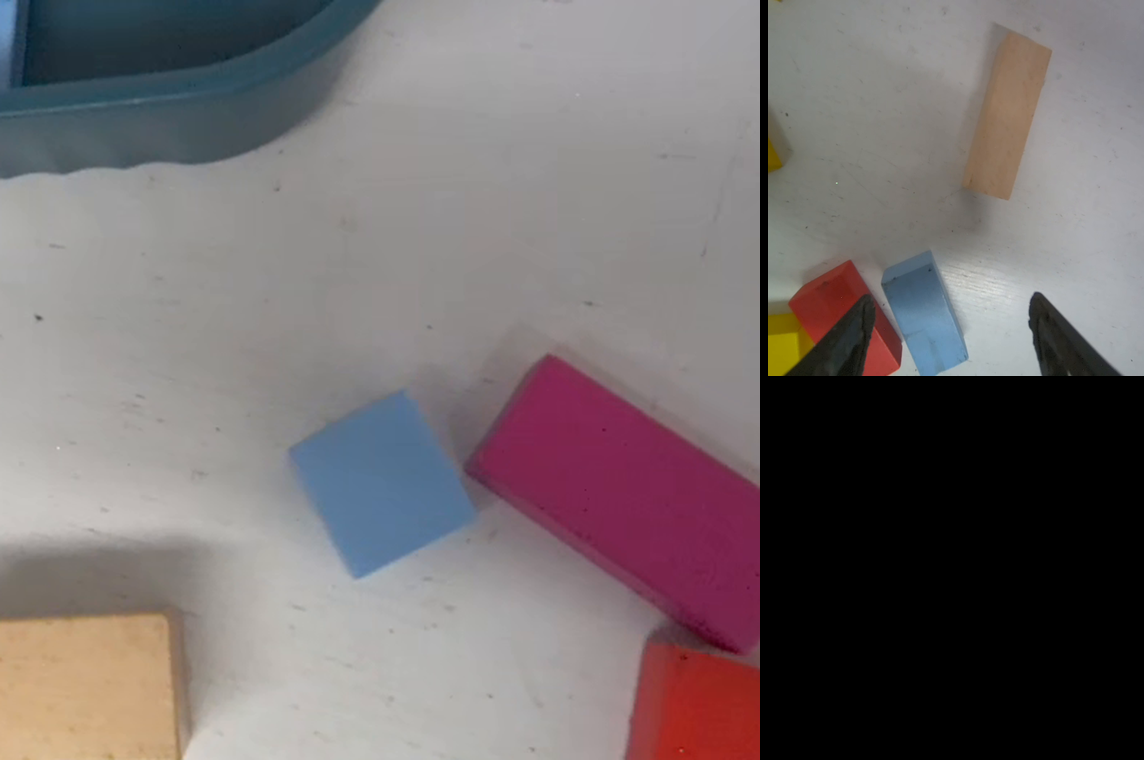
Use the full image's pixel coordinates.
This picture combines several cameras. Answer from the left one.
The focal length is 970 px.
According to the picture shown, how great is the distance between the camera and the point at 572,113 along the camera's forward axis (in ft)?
0.876

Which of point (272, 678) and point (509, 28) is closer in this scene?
point (272, 678)

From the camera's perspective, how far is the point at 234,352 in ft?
0.809

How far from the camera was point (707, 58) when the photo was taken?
27.3cm

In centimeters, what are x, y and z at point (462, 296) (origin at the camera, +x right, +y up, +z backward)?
(1.6, 1.9, -25.6)

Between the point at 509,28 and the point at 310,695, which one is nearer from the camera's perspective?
the point at 310,695

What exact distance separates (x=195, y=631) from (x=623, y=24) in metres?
0.171

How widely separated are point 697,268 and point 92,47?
0.498 feet

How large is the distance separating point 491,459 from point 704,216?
76 mm

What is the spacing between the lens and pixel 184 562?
236 millimetres

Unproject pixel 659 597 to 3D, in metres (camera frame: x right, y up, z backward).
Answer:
(0.052, -0.042, -0.237)

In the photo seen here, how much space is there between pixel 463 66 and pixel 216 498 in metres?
0.117

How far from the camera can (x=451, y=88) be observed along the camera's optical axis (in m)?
0.265

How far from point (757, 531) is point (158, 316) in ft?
0.430

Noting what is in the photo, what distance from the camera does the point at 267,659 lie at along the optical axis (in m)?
0.235

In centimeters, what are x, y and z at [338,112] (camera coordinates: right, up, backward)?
(-1.2, 6.3, -26.0)

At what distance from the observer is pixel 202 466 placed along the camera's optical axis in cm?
24.1

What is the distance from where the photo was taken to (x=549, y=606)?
0.808ft

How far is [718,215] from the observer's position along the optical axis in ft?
0.875

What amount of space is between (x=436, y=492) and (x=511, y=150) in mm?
83
